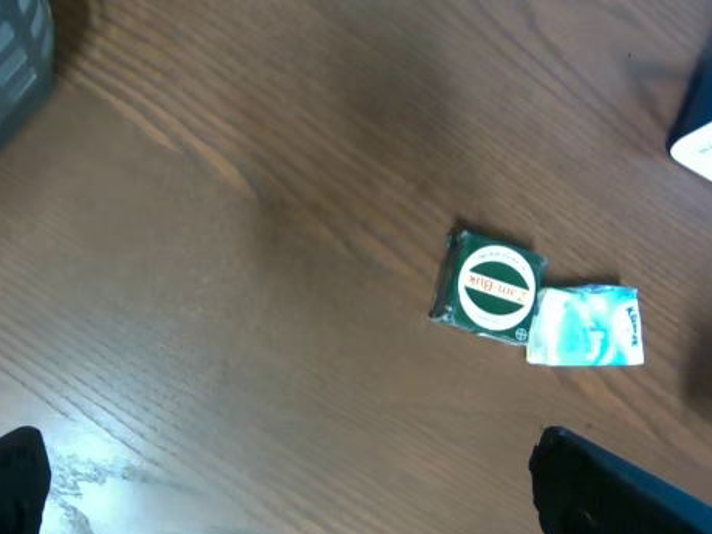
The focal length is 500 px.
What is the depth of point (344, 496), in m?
0.333
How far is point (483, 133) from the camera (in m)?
0.370
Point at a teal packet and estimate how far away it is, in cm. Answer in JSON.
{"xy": [585, 330], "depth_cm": 33.3}
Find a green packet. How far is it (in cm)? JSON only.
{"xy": [492, 271], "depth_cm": 33.2}
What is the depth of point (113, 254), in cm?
32.5
